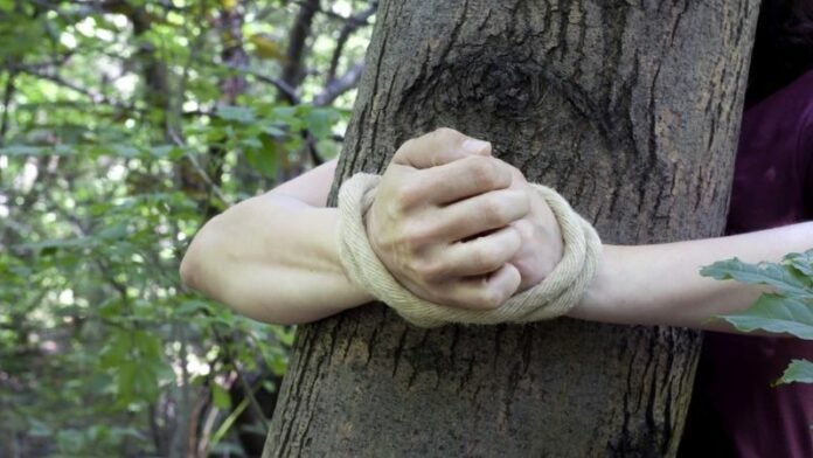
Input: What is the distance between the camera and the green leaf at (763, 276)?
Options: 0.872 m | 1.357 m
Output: 0.872 m
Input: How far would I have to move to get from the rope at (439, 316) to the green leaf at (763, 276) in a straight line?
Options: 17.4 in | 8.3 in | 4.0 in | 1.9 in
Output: 8.3 in
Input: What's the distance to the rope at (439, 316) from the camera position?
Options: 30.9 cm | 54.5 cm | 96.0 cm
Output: 96.0 cm
